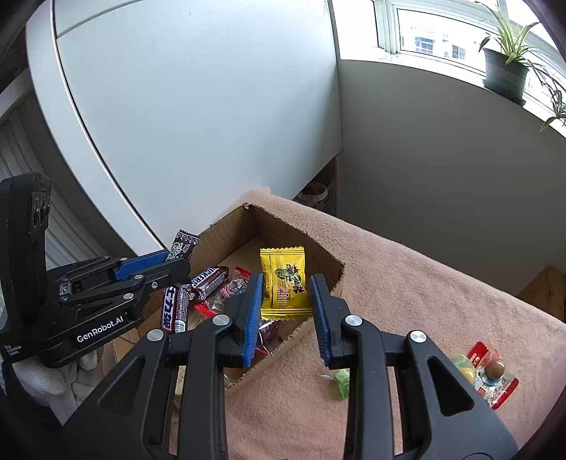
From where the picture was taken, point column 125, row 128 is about 0.197m away.
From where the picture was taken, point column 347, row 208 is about 0.884m away.
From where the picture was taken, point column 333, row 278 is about 0.225m away.
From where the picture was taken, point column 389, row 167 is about 0.637m away.
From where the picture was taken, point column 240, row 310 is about 0.085m away.
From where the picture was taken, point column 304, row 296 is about 0.115m away.
